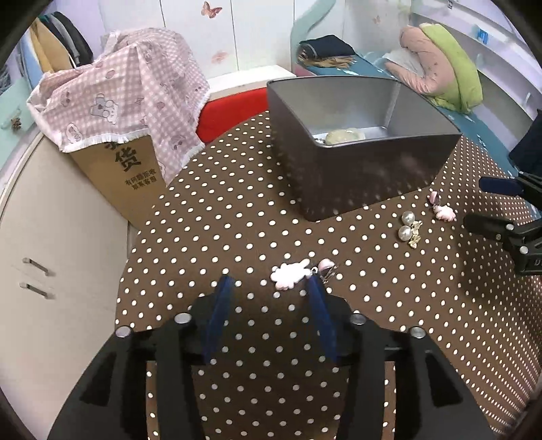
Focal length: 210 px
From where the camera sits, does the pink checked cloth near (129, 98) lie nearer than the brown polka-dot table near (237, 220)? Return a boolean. false
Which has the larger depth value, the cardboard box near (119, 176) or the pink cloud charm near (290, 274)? the cardboard box
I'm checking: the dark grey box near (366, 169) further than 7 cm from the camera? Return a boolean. true
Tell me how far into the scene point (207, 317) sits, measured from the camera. 7.6 cm
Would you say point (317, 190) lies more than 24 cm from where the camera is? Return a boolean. false
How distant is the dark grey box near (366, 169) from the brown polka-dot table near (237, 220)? 9.8 cm
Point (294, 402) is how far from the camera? 9.3 cm
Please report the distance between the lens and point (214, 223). 15.7 cm
